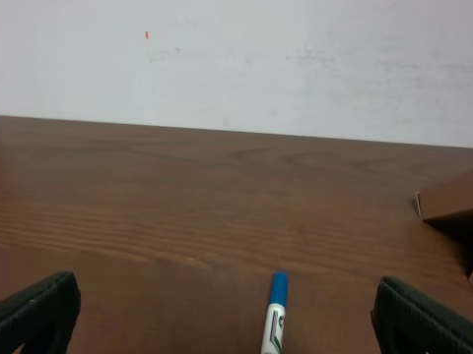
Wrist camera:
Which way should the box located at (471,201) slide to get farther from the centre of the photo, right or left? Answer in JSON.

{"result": "right"}

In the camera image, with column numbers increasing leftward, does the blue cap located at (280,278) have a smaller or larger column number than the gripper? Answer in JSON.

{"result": "smaller"}

